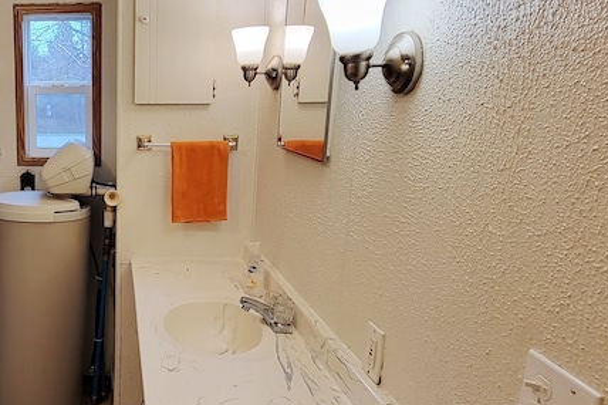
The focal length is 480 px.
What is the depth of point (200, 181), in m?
2.04
